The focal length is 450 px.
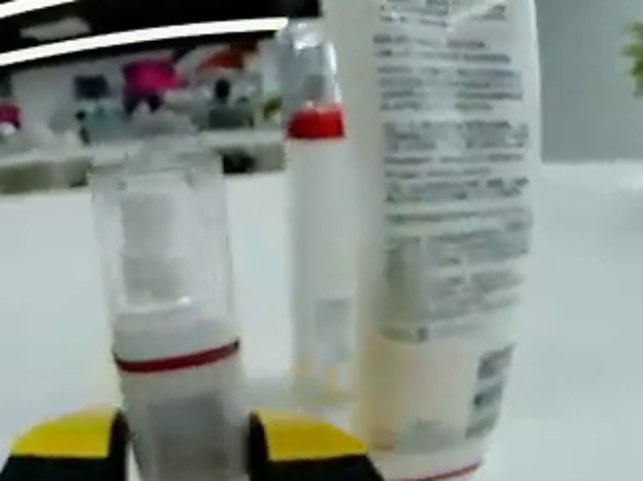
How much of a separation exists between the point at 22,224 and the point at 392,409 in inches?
31.67

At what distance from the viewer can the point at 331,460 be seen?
0.293 feet

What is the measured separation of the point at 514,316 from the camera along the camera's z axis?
11.6 cm

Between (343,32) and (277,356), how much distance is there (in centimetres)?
23.3

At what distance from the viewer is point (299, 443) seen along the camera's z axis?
9.6 cm

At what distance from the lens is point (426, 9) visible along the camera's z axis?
0.294 ft

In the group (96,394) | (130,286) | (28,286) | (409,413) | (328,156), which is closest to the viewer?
(130,286)

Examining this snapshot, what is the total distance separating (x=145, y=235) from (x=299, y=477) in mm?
61

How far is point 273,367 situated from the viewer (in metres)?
0.275

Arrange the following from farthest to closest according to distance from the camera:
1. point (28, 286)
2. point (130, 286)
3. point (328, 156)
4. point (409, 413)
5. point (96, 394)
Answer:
point (28, 286) > point (96, 394) > point (328, 156) > point (409, 413) > point (130, 286)

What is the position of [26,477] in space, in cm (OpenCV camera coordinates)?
(-5.1, 4.7, 6.3)

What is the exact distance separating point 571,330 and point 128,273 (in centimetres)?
35.9

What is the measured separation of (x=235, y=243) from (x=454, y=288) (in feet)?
1.713

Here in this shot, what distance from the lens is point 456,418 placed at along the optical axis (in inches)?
4.65

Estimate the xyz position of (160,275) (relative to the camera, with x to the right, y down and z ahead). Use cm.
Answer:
(-3.4, 0.8, 9.2)

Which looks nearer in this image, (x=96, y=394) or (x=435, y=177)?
(x=435, y=177)

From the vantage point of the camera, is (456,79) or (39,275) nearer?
(456,79)

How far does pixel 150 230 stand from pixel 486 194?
0.258 ft

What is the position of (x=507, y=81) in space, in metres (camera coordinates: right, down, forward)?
(0.046, -0.035, 0.097)

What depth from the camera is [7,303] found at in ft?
1.079

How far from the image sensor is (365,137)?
0.327 feet

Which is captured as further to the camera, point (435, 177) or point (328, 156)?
point (328, 156)

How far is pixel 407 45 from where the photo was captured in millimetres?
92
